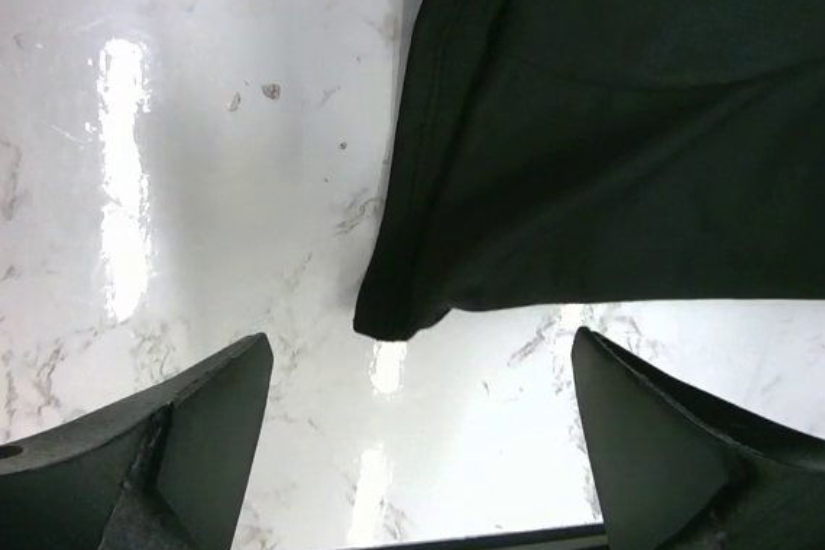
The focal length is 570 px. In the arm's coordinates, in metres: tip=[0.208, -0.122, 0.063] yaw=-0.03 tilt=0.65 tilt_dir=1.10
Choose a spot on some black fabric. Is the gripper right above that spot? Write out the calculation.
Black fabric: pixel (637, 119)
Spot straight below the gripper: (370, 283)
Offset right in the image ≈ 0.099 m
Offset up in the image ≈ 0.055 m
Image right, in the arm's axes = (cos(yaw), sin(yaw)) = (cos(-0.03), sin(-0.03)) = (1.000, -0.030)
Image up, in the arm's axes = (-sin(yaw), cos(yaw)) = (0.030, 1.000)
Move = offset right × image right + offset up × image up = 0.099 × (1.000, -0.030) + 0.055 × (0.030, 1.000) = (0.101, 0.052) m
Target = tip + move = (0.208, -0.122) + (0.101, 0.052) = (0.309, -0.070) m
Length of the move = √(0.101² + 0.052²) = 0.114 m
Lined up (within 0.02 m)? 0.114 ≥ 0.02, so no
